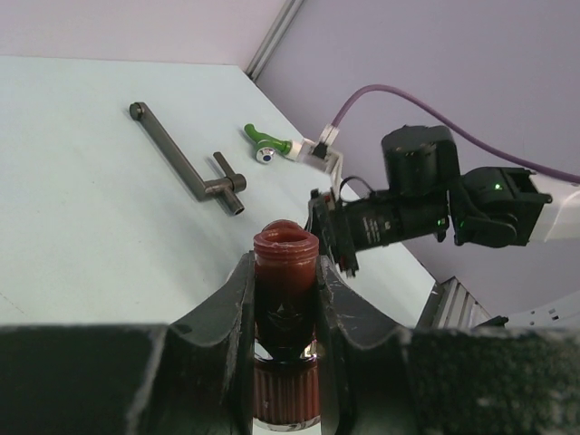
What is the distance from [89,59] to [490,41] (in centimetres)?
71.4

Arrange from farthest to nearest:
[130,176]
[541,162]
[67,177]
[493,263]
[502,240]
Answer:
1. [493,263]
2. [541,162]
3. [130,176]
4. [67,177]
5. [502,240]

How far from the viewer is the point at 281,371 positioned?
0.086 meters

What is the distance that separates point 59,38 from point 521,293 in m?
0.991

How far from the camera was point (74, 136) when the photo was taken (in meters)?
0.465

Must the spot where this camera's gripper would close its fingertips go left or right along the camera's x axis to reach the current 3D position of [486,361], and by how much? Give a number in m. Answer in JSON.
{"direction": "right", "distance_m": 0.019}

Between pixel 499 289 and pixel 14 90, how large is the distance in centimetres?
96.1

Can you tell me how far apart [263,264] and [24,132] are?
463mm

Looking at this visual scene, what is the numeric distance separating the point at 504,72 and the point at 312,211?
555mm

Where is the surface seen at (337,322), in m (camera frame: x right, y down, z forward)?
(0.010, 0.023, 0.078)

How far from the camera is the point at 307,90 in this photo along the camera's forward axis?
88.1 cm

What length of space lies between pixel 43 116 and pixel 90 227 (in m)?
0.178

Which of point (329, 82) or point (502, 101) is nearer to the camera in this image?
point (502, 101)

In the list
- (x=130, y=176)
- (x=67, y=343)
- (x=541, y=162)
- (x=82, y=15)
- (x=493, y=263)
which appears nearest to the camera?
(x=67, y=343)

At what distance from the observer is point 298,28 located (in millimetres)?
842

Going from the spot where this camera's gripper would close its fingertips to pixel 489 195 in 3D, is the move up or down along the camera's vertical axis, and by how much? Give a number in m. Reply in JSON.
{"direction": "up", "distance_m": 0.042}

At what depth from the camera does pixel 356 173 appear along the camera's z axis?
0.877 metres

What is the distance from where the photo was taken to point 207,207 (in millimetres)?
525

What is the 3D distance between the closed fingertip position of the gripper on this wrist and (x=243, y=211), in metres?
0.423

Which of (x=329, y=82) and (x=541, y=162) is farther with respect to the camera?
(x=329, y=82)

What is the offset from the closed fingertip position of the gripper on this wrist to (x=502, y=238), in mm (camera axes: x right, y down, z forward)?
(208, 1, 196)

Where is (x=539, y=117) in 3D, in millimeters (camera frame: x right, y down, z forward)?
(463, -193, 657)

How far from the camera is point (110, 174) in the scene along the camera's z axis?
0.461 meters

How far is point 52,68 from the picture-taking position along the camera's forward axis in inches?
20.27

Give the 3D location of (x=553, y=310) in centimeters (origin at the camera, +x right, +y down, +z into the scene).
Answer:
(35.1, 12.2, 47.3)

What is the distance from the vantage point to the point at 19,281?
328 millimetres
